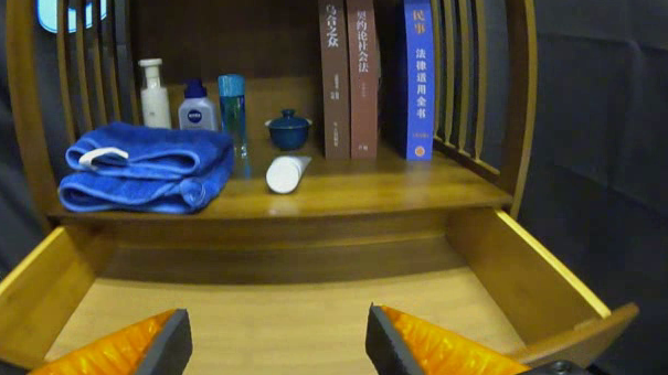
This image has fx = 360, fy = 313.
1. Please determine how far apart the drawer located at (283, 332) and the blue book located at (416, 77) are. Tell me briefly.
Best guess: 40.5 centimetres.
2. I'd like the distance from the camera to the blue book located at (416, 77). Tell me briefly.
About 47.7 centimetres from the camera.
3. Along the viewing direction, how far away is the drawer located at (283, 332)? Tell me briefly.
About 33.3 centimetres.
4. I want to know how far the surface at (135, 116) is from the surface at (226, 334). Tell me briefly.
Just about 46.1 centimetres.
